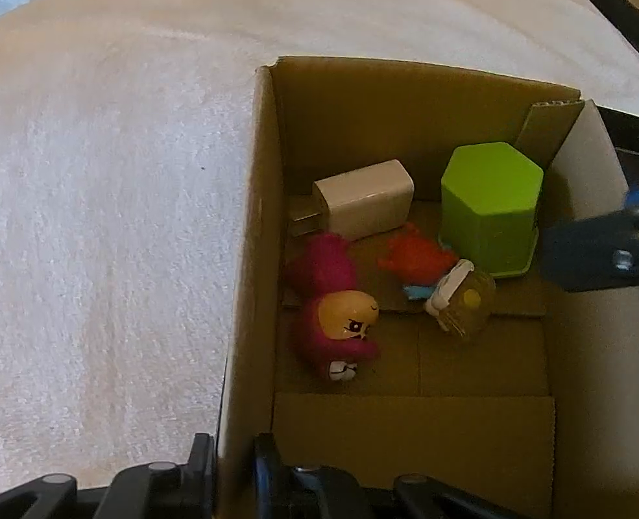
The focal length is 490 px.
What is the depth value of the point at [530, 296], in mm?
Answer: Maybe 227 millimeters.
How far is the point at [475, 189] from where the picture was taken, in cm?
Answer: About 20.1 centimeters.
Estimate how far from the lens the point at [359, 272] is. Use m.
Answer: The camera is 0.230 meters from the point at [359, 272].
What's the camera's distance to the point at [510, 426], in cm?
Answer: The camera is 19.6 centimeters from the point at [510, 426].
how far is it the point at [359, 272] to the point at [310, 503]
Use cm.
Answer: Straight line: 14.7 centimeters.
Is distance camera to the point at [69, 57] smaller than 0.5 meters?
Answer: yes
